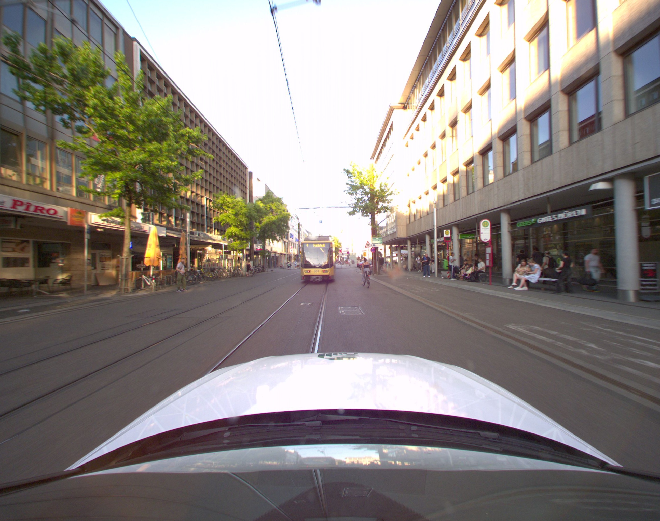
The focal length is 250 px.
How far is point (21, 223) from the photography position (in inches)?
390

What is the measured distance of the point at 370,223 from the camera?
2585cm

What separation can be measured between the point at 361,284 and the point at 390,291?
3.69 metres

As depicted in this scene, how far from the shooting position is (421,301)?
367 inches

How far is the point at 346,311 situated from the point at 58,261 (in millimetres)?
16219

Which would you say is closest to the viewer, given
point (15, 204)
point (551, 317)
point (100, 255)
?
point (551, 317)

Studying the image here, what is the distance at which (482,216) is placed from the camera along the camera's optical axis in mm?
14842

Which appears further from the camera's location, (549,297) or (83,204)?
(83,204)

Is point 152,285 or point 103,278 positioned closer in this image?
point 152,285

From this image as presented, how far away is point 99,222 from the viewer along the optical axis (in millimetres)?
12139

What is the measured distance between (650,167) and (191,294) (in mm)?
17610

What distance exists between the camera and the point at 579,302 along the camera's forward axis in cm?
708

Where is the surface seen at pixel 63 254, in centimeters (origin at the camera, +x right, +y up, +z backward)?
(-1468, 25, -1336)

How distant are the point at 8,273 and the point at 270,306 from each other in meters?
12.3

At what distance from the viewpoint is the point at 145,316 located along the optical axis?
7460 millimetres

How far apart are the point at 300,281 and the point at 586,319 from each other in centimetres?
1617

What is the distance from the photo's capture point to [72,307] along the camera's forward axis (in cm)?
884

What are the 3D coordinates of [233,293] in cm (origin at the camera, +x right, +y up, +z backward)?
(-521, -175, -1277)

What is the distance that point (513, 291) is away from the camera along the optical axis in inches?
382

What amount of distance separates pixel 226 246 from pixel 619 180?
101 ft

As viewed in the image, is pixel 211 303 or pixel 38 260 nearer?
pixel 211 303

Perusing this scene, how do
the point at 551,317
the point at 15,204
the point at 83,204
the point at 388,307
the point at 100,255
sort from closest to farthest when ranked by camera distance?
the point at 551,317 → the point at 388,307 → the point at 15,204 → the point at 83,204 → the point at 100,255

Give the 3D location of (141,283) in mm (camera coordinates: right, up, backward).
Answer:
(-10580, -1303, -13566)
